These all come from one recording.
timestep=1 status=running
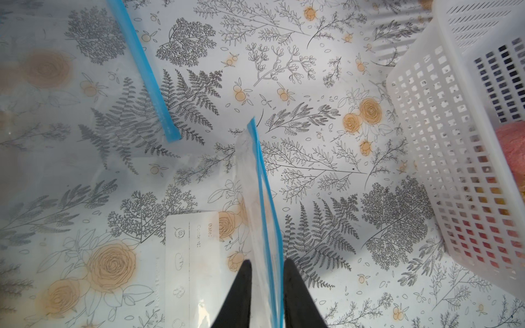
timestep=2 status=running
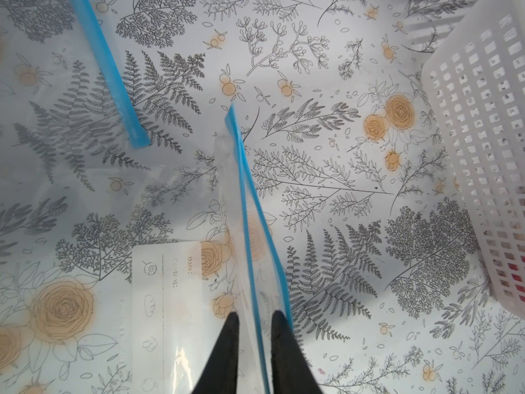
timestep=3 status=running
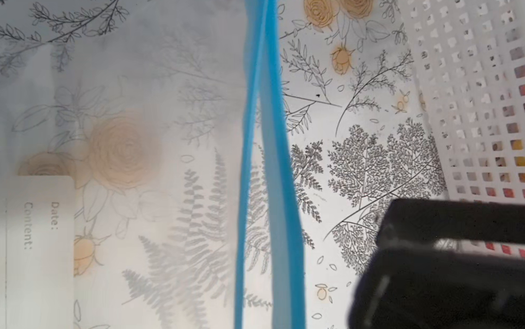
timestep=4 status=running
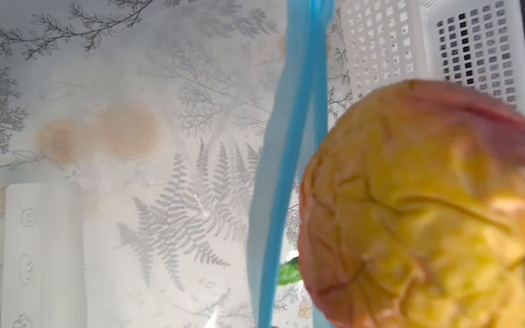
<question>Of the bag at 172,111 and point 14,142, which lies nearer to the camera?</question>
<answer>point 14,142</answer>
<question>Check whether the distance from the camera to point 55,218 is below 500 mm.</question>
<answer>Yes.</answer>
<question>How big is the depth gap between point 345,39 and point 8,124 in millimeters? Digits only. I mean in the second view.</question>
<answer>91</answer>
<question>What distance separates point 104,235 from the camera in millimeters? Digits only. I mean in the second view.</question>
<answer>164</answer>
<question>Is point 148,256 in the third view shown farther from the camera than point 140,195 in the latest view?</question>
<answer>No.</answer>
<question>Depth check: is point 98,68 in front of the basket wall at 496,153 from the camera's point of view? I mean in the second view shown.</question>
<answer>Yes.</answer>
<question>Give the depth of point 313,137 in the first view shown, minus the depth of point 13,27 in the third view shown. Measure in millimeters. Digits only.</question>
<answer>72</answer>
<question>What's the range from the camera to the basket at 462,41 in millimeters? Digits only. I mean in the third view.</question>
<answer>258</answer>
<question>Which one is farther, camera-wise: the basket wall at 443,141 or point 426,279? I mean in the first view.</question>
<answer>point 426,279</answer>
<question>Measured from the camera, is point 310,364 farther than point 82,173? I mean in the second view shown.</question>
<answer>Yes.</answer>
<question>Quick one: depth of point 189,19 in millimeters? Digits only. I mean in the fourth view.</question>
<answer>259</answer>
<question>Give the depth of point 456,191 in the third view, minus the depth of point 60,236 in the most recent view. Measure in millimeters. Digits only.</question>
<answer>106</answer>
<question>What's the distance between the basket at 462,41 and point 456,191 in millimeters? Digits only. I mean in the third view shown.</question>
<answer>113</answer>
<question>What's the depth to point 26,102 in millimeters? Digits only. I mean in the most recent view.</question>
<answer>194</answer>
